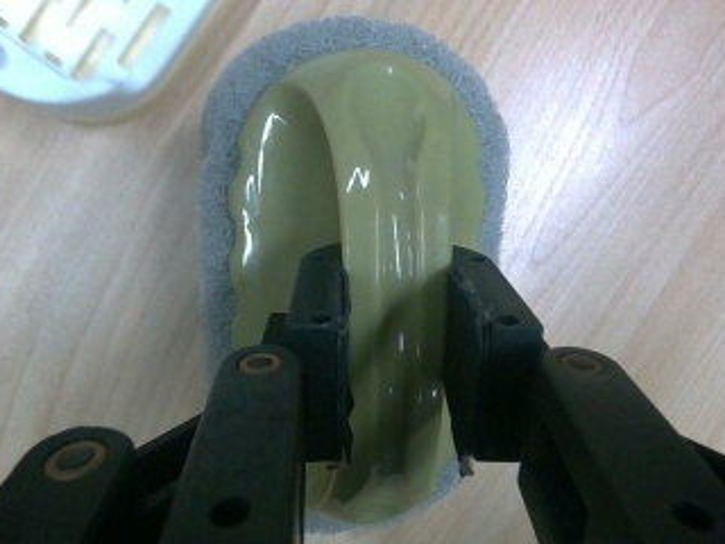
- Let me know the depth of the spot at x=250, y=37. Round it. Spell it out.
- Sixteen centimetres
- Camera-to-sponge near x=365, y=137 range? Round it. Spell it out.
- Ten centimetres
- The white holder near x=82, y=57 to the sponge near x=365, y=137, how far? Round it. Spell it out.
- Eleven centimetres
- depth from camera for the white holder near x=82, y=57
Round it. Spell it out.
- Fifteen centimetres
- Would you say the spot at x=57, y=386 lies more than 40 centimetres from where the camera is? Yes or no?
- No
- what depth is the spot at x=431, y=28 at
Round it. Spell it out.
- Seventeen centimetres
